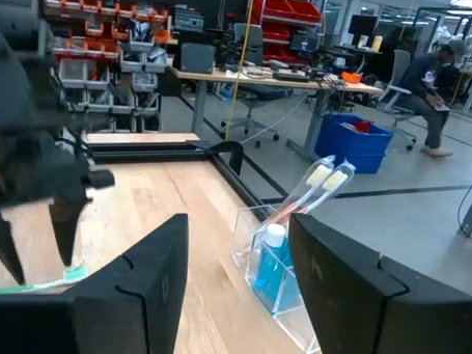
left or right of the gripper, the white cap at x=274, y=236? right
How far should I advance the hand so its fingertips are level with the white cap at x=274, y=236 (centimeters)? 26.3
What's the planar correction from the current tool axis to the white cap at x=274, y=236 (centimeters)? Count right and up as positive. [7.4, -16.7]
